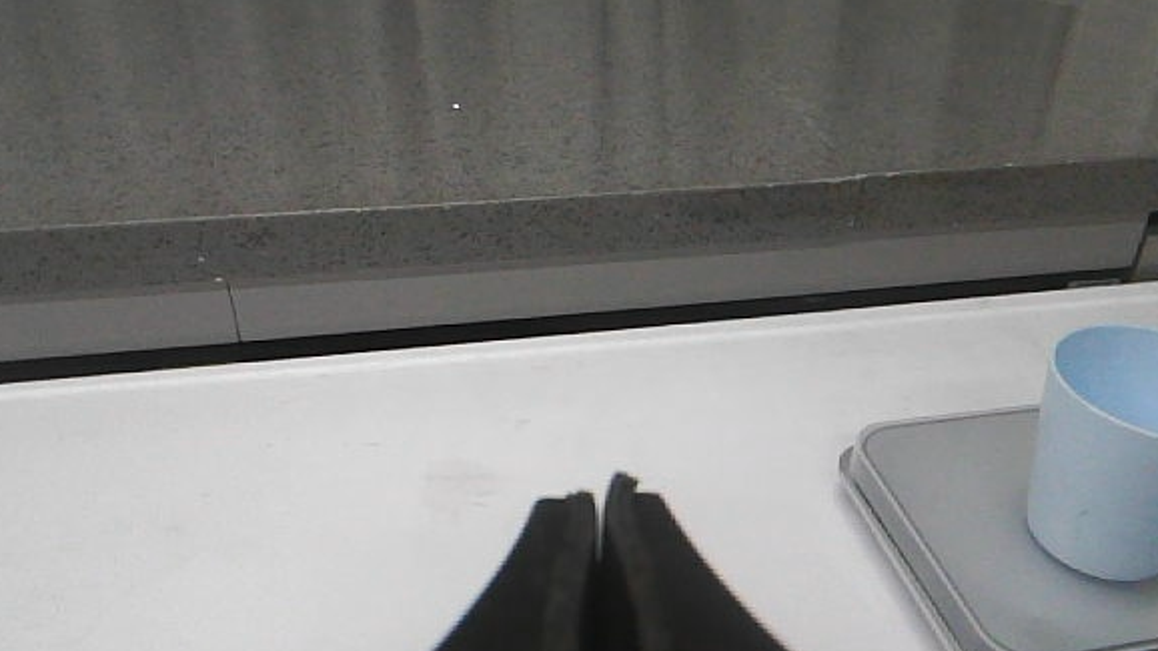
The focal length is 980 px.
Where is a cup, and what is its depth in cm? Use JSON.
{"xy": [1126, 449], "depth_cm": 34.7}
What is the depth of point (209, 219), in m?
0.532
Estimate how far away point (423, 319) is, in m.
0.594
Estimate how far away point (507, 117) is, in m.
0.663
